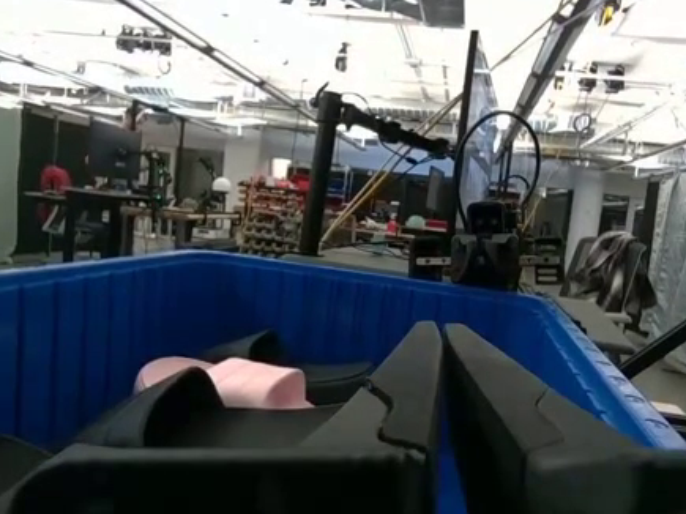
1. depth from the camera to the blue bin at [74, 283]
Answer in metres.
The camera is 0.452 m from the blue bin at [74, 283].
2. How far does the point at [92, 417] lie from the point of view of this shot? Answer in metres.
The depth is 0.483 m.
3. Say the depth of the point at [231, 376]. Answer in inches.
Maybe 17.7 in.
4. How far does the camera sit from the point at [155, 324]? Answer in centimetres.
It's about 56.5 cm away.
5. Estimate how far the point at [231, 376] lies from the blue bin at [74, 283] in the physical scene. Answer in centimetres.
I get 15.2 cm.
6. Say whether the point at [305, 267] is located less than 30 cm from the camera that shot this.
no
